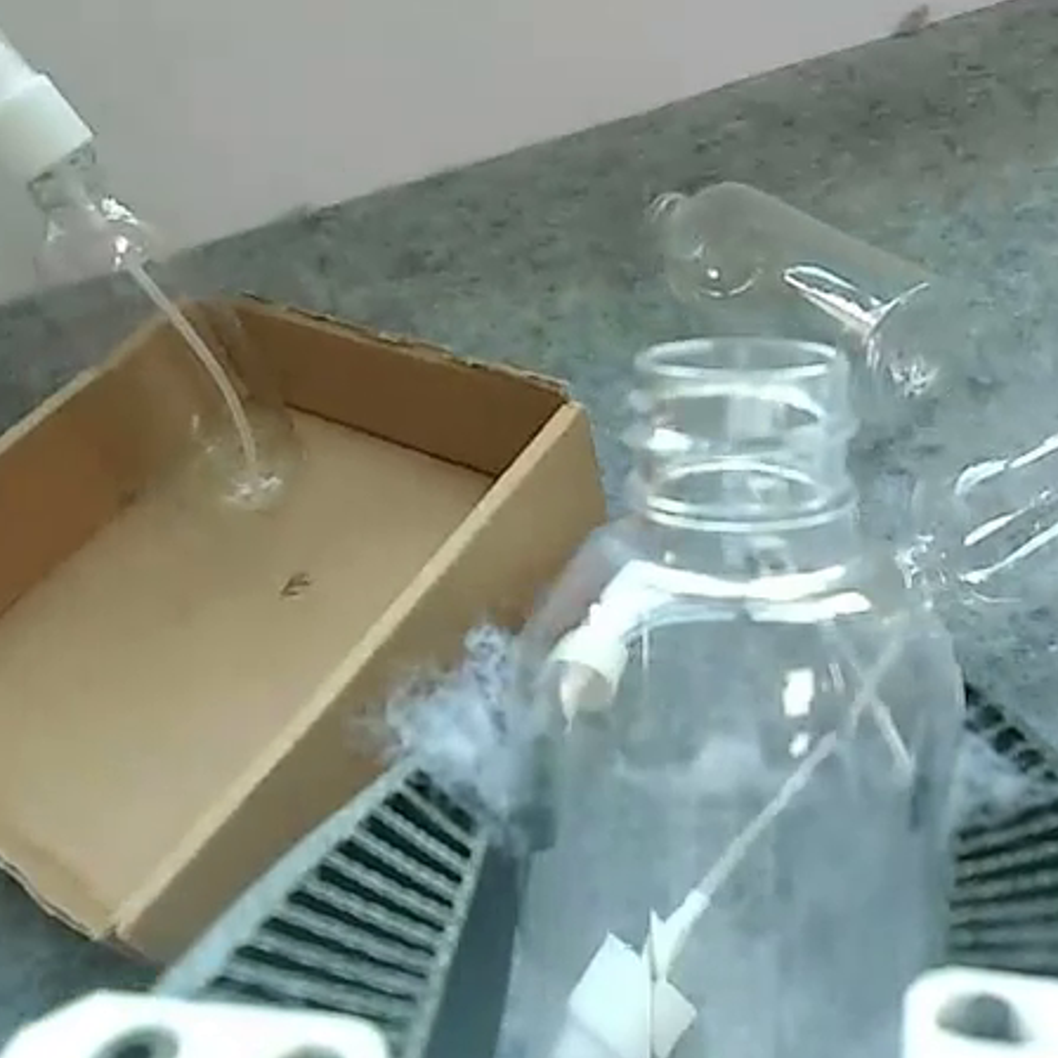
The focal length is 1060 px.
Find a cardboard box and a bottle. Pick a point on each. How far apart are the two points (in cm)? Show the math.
Cardboard box: at (123, 686), depth ≈ 28.0 cm
Bottle: at (223, 397), depth ≈ 29.4 cm
Gap across the image ≈ 8.0 cm
Depth gap = 29.4 − 28.0 = 1.4 cm
Total distance = √(gap across the image² + depth gap²) = √(8.0² + 1.4²) = 8.1 cm
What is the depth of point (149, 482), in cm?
32.8
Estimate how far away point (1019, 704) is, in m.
0.229
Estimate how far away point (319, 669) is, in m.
0.272
